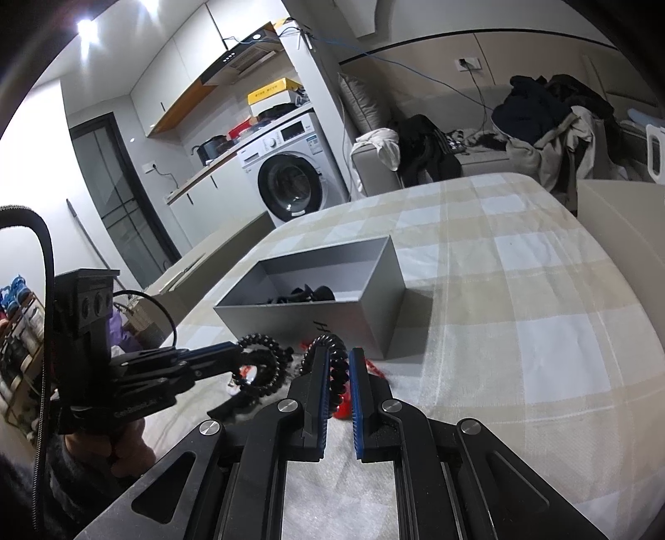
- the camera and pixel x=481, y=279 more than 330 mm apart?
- no
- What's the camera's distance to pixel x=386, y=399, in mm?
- About 79 mm from the camera.
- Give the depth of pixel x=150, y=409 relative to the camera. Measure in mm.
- It's 112 mm away.
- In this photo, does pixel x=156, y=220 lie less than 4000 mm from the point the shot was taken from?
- yes
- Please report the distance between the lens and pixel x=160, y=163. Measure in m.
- Roughly 1.866 m from the viewpoint.
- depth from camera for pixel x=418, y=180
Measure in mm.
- Looks like 1039 mm.
